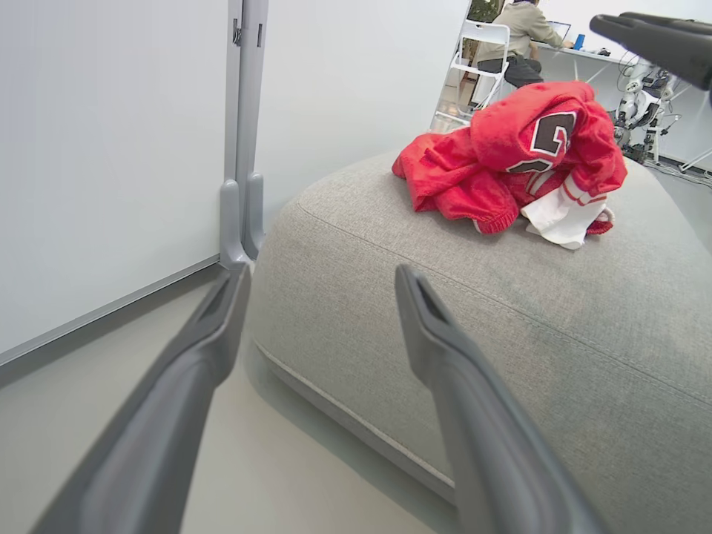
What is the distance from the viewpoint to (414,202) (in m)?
0.412

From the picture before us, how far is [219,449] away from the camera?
490 millimetres

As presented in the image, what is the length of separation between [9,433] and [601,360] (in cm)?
68.6

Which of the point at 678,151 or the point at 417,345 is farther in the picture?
the point at 678,151

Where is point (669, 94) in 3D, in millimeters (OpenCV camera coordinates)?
(2032, -1121, 2452)

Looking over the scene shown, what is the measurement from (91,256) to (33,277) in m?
0.078

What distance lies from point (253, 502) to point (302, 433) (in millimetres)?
118

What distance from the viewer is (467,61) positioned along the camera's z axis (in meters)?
3.232

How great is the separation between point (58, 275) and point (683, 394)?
69.7 centimetres

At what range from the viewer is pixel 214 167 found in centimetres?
61.7

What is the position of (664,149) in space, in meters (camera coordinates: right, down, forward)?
(2.687, -1.030, 3.340)

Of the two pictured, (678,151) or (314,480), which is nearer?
(314,480)

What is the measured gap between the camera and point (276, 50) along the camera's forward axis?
618 mm

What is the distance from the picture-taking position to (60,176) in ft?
1.317

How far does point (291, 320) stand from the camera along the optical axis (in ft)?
1.467

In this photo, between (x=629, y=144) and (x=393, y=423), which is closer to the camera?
(x=393, y=423)

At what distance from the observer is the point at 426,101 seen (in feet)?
4.354

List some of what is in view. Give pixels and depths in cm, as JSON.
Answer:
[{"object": "red jersey", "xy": [535, 147], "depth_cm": 35.1}]
